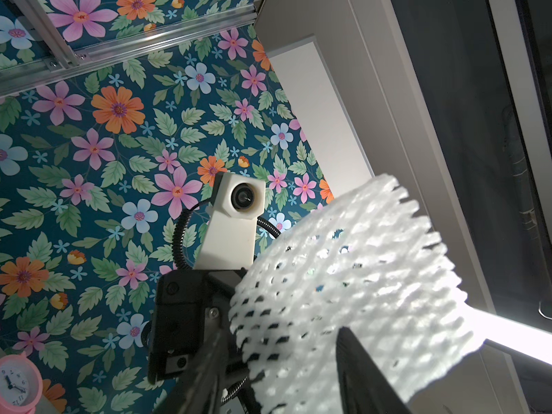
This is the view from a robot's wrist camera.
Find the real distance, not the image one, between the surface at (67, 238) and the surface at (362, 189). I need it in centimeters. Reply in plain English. 73.5 cm
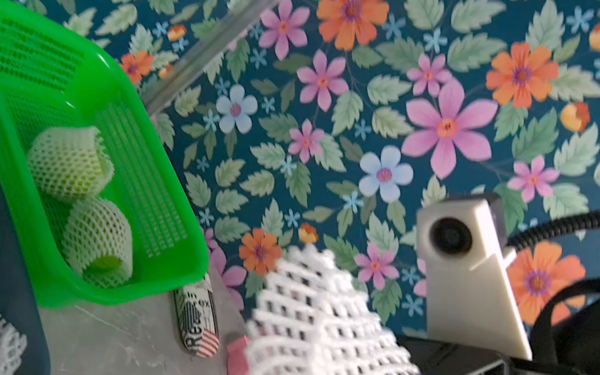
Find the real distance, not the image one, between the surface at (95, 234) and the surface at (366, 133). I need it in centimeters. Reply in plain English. 47.8 cm
